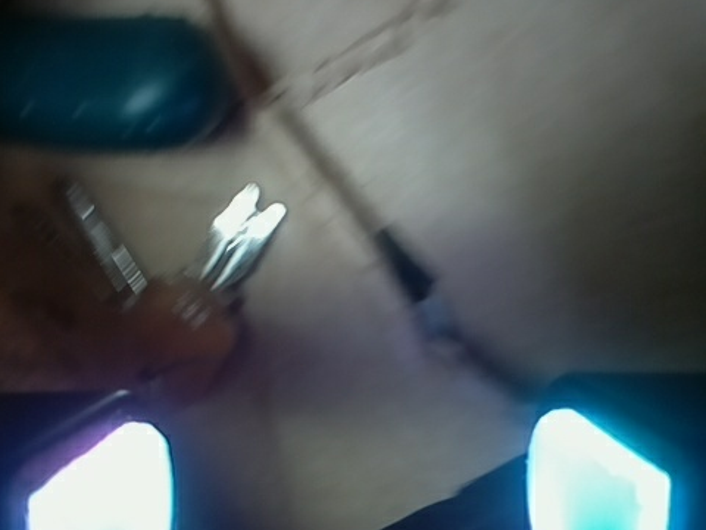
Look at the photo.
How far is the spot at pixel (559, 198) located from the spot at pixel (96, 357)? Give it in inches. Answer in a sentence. The distance is about 4.3 inches.
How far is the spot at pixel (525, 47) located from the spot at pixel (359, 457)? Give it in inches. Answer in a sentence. The distance is about 3.3 inches.
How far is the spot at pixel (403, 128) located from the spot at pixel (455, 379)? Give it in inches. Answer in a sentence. The distance is about 1.9 inches.
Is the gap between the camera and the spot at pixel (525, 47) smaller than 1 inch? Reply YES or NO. NO
